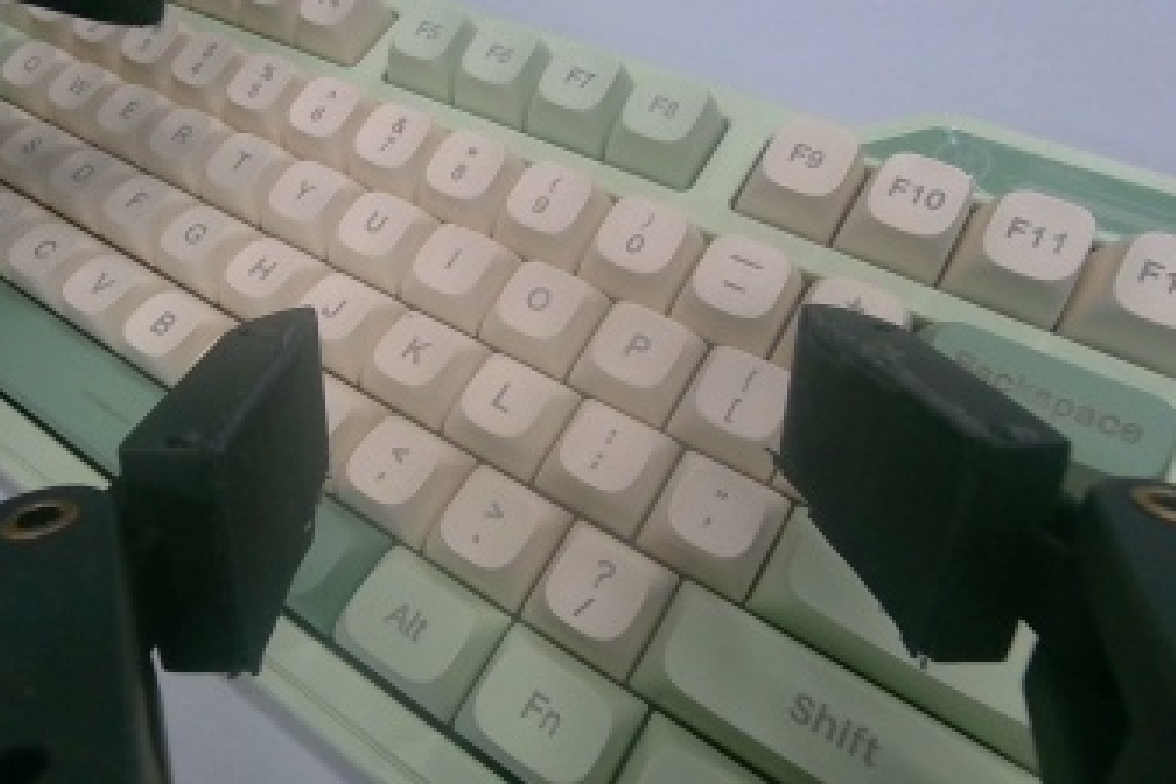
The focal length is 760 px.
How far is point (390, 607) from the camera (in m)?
0.114
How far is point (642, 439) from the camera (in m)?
0.120
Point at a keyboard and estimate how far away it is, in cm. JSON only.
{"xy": [551, 222], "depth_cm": 13.9}
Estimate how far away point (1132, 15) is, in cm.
19.5
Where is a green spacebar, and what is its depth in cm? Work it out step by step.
Position in the image: (75, 386)
Endpoints: (7, 397), (62, 320)
Apparent span = sqrt((62 - 7)^2 + (397 - 320)^2) = 95 px
Actual span ≈ 1.8 cm
Depth = focal length * actual span / apparent span = 760 * 1.8 / 95 = 14.4 cm
